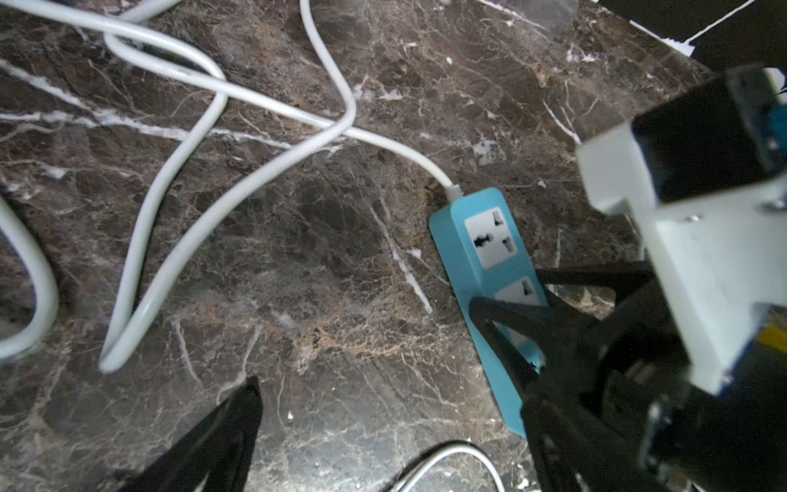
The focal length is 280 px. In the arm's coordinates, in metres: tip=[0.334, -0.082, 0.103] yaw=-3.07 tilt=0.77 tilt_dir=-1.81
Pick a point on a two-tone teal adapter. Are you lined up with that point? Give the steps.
Two-tone teal adapter: pixel (485, 257)
Going straight down, the gripper lands at: (347, 358)
Gap right in the image ~ 0.085 m
Gap up in the image ~ 0.060 m
Image right, in the arm's axes = (cos(yaw), sin(yaw)) = (cos(-3.07), sin(-3.07)) = (-0.997, -0.072)
Image up, in the arm's axes = (-sin(yaw), cos(yaw)) = (0.072, -0.997)
Move = gap right * image right + gap up * image up = 0.085 * (-0.997, -0.072) + 0.060 * (0.072, -0.997) = (-0.080, -0.066) m
New position = tip + move = (0.334, -0.082) + (-0.080, -0.066) = (0.254, -0.148) m
Length of the move = sqrt((-0.080)**2 + (-0.066)**2) = 0.104 m
Lined up (within 0.02 m)? 0.104 >= 0.02, so no
